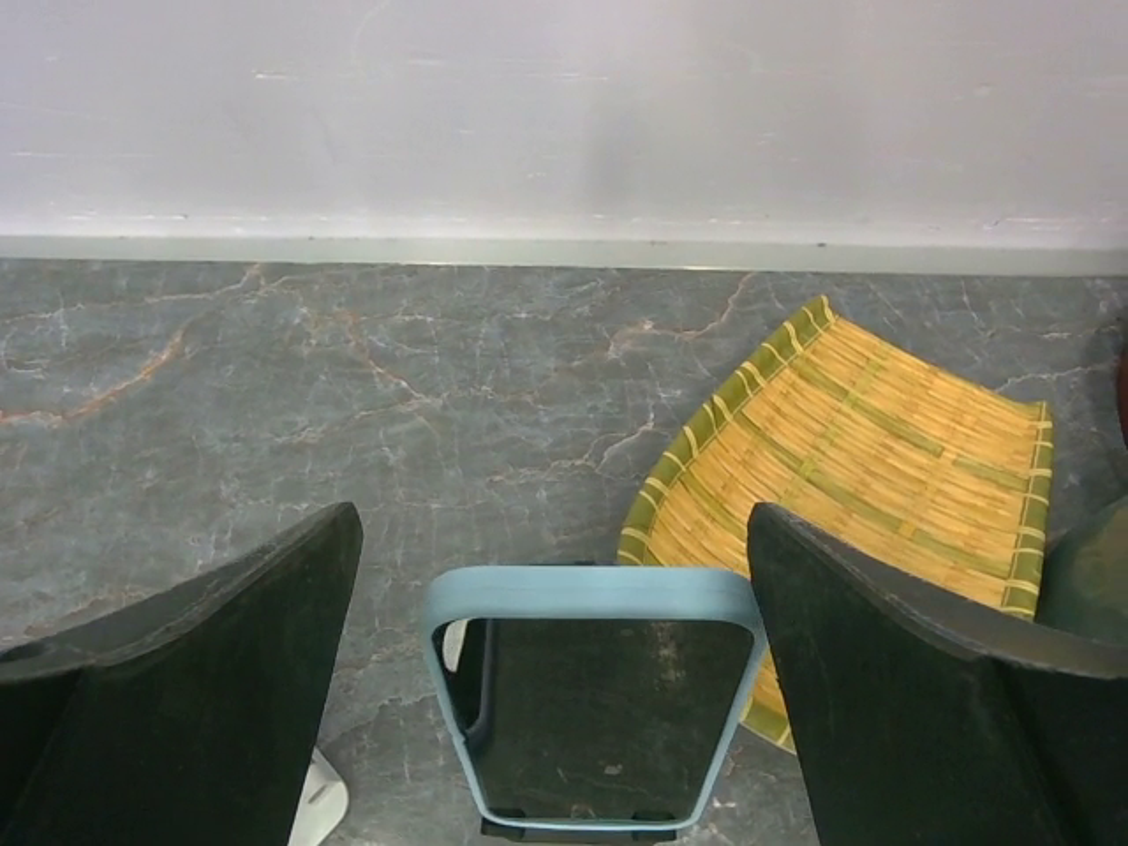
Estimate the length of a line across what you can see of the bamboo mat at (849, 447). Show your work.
Real size ≈ 16.8 cm
Opposite edges: (687, 425), (1050, 475)
Size in pixels = √((1050 - 687)² + (475 - 425)²) = 366 px
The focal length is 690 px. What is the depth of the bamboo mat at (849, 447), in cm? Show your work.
Depth = focal length · real size / size in pixels = 690 · 16.8 / 366 = 31.7 cm
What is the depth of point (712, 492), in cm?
33.1
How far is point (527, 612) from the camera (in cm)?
13.8
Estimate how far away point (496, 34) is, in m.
0.333
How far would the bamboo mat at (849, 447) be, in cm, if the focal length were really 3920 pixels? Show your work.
Depth = focal length · real size / size in pixels = 3920 · 16.8 / 366 = 179.9 cm
